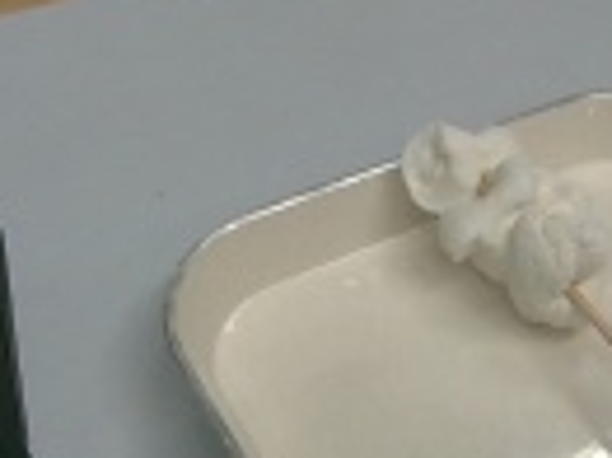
how far between the shallow cream tray at pixel (296, 287) and the spot at pixel (478, 189) Answer: about 47 millimetres
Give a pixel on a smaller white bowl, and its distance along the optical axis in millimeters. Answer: I can't spot any smaller white bowl.
